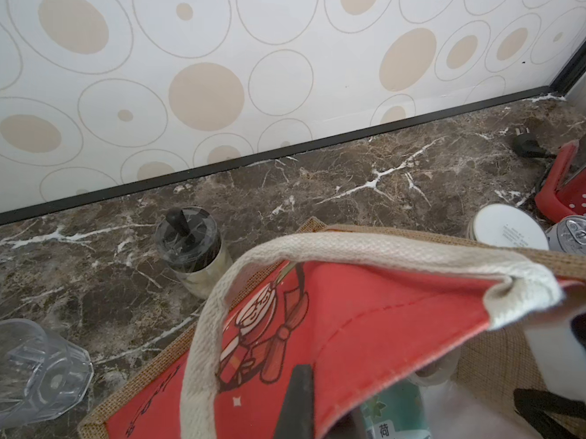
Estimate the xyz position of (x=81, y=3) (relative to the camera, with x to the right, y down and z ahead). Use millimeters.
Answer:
(-214, -207, 313)

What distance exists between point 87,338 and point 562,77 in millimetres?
981

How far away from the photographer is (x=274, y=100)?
1.549 ft

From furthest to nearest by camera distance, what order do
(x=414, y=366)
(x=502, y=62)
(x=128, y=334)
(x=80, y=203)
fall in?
(x=502, y=62) → (x=80, y=203) → (x=128, y=334) → (x=414, y=366)

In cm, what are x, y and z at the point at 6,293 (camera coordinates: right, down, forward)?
(-35.6, 8.7, 40.1)

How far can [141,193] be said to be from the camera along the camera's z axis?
475mm

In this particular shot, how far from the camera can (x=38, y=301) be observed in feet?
1.30

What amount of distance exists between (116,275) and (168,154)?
0.19 metres

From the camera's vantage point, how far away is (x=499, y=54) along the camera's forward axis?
53.0 cm

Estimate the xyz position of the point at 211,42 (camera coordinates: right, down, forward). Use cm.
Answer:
(-10.1, -21.0, 37.8)

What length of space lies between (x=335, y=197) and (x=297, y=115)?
0.15 metres

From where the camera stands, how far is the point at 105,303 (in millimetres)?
393

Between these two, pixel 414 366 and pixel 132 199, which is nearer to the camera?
pixel 414 366

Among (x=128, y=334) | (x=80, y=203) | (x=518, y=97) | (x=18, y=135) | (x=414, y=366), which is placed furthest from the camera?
(x=518, y=97)

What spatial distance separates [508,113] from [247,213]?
1.809 feet

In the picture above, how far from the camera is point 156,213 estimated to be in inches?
17.96

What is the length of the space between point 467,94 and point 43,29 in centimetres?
68.0

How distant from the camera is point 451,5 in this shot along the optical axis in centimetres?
42.6

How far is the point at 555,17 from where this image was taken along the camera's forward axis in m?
0.50

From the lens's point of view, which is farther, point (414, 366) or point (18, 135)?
point (18, 135)

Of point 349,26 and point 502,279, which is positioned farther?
point 349,26

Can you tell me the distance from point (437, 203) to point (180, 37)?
1.387 ft

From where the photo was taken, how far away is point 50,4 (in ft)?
1.01
